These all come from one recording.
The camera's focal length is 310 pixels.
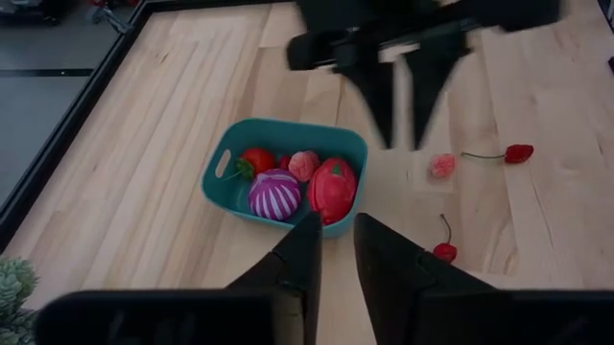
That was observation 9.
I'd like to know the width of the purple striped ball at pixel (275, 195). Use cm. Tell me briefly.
Best guess: 5.2cm.

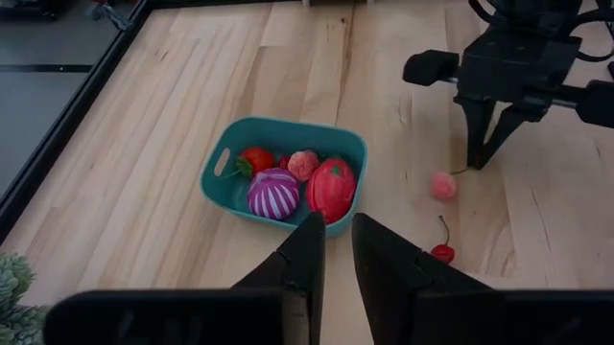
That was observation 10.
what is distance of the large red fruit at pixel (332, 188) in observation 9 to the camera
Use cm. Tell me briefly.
29.4cm from the camera.

